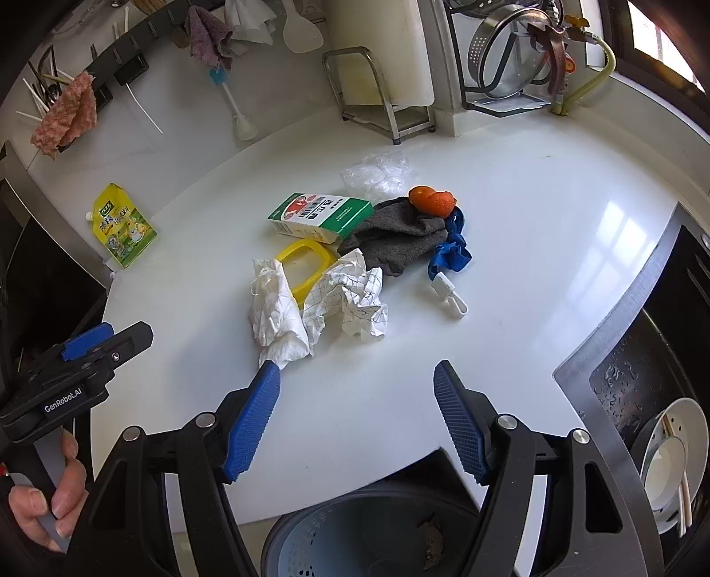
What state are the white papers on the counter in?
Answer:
Crumpled up
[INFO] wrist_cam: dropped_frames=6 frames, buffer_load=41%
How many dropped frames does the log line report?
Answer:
The log line reports 6 dropped frames.
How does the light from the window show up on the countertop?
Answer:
It makes a bright, glossy reflection on the right side of the white counter.
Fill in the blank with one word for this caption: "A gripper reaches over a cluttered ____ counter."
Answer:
Kitchen
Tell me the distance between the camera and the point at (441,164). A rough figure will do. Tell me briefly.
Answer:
The depth of the point at (441,164) is 314 mm.
